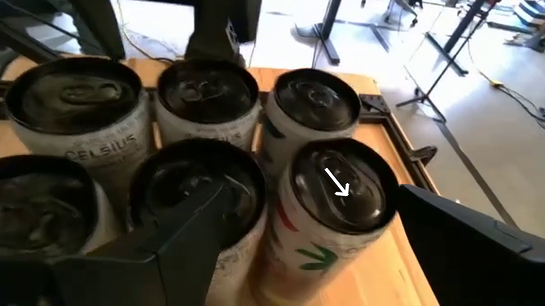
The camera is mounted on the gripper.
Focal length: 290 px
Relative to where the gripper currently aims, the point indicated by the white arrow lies 1.4 cm to the right and 1.3 cm down.
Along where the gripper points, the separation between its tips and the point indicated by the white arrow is 2.2 cm.
